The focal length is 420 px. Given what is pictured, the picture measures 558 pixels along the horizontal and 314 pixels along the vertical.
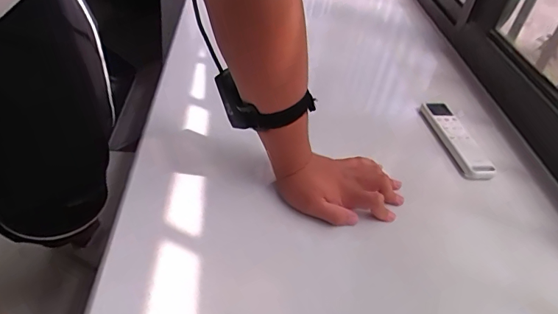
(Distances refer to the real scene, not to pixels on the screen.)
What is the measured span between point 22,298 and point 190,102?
0.597 metres

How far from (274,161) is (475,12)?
2.053 feet

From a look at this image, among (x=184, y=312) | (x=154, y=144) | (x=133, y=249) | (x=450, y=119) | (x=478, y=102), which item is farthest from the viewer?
(x=478, y=102)

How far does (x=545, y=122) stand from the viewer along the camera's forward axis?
0.610 m

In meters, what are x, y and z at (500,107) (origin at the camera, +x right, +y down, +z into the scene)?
(0.378, -0.083, 0.723)

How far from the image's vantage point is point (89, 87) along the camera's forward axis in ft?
1.855

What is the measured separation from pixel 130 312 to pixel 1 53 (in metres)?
0.332

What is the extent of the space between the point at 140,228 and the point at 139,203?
0.131ft

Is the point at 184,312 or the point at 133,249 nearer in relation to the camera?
the point at 184,312

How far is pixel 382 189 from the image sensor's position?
1.687ft

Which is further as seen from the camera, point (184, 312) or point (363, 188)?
point (363, 188)

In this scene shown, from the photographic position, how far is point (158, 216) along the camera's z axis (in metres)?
0.469

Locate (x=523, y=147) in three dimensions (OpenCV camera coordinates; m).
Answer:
(0.370, -0.015, 0.640)

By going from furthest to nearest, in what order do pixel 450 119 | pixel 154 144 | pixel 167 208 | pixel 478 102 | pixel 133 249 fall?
pixel 478 102, pixel 450 119, pixel 154 144, pixel 167 208, pixel 133 249

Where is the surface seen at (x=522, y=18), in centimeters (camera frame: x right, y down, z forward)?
(52.0, -29.7, 90.7)

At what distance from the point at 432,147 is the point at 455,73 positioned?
2.396ft

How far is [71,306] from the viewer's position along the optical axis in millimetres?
962

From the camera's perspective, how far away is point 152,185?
504mm

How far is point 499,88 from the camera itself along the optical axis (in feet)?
2.386

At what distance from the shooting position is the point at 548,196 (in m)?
0.575

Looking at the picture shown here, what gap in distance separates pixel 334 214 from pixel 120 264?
0.229 meters

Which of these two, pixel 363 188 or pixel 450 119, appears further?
pixel 450 119

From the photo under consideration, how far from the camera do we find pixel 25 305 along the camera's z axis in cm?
87.7
